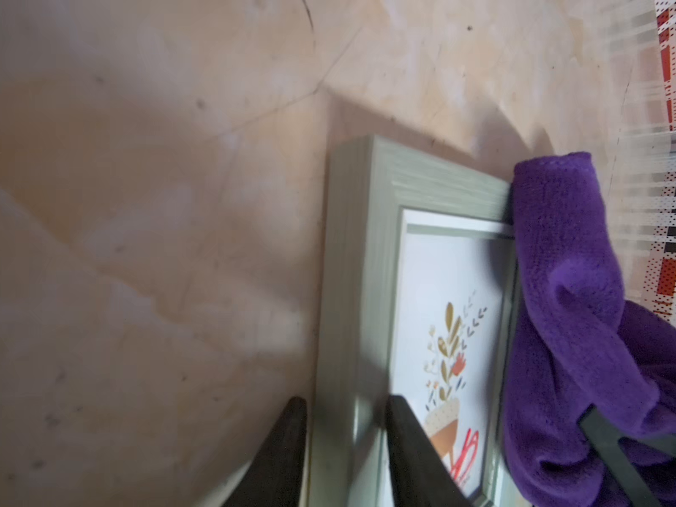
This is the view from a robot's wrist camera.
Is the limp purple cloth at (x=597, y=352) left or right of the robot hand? right
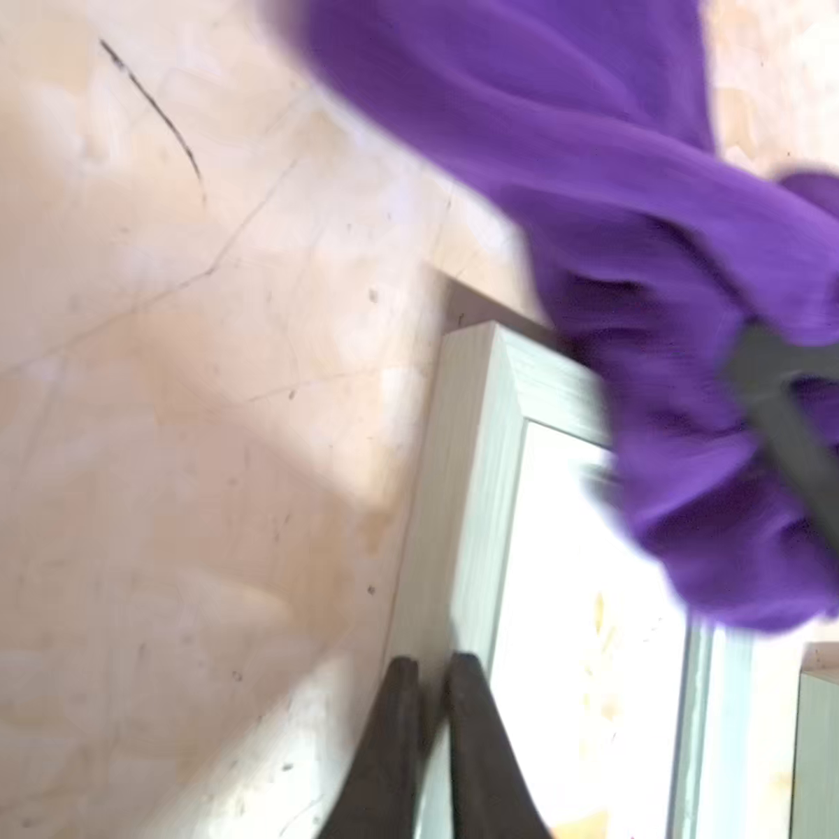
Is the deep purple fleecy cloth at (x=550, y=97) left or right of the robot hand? right
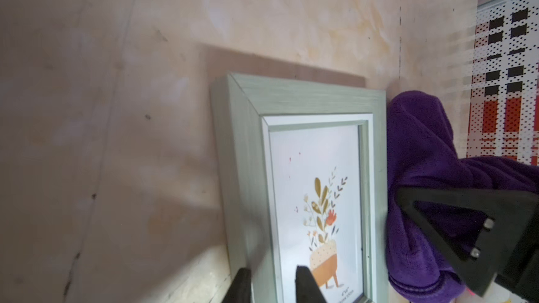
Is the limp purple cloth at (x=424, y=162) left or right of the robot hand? right
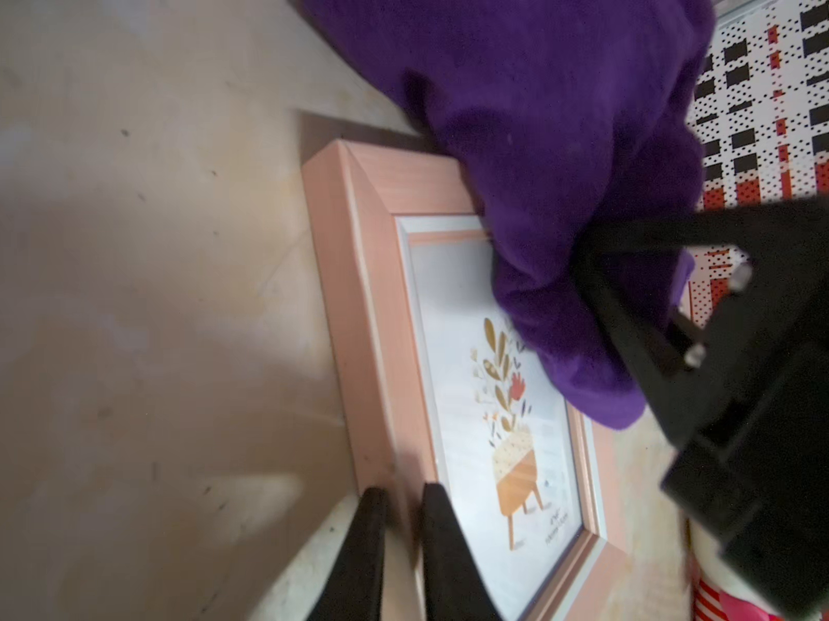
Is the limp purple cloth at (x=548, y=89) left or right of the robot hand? right
